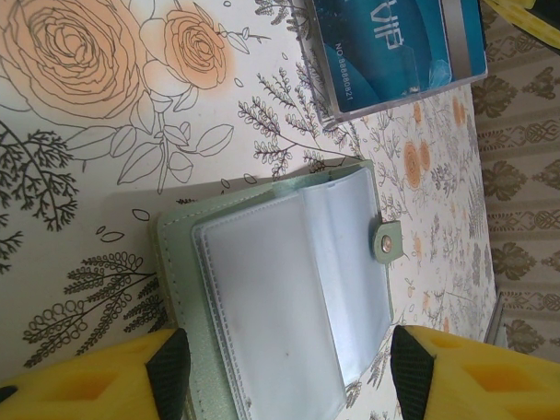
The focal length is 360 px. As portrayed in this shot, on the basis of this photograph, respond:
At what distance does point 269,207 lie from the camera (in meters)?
0.13

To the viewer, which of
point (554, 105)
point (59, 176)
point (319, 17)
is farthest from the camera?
point (554, 105)

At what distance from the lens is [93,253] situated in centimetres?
9.0

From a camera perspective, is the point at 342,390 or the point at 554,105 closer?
the point at 342,390

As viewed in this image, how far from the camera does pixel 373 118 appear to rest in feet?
0.78

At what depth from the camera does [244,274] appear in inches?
4.59

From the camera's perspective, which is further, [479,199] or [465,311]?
[479,199]

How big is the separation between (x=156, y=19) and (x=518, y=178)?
63.2 centimetres

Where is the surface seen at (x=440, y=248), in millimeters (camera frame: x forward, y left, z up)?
(344, -155, -37)

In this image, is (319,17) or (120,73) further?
(319,17)

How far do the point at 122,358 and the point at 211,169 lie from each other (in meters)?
0.07

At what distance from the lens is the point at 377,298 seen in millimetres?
193

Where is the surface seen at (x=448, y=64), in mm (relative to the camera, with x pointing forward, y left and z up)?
(182, -86, 75)

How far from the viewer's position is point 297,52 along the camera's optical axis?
0.563ft

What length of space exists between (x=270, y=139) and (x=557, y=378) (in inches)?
4.66

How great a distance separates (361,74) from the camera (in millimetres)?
179

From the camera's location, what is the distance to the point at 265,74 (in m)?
0.15

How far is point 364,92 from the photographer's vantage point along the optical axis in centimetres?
18.2

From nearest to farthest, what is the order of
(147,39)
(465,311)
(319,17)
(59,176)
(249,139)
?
(59,176), (147,39), (249,139), (319,17), (465,311)

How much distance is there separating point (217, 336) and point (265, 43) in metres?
0.12

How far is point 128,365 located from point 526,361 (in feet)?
0.25

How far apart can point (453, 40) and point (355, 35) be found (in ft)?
0.17

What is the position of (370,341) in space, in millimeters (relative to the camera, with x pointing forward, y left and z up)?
(182, -46, -67)
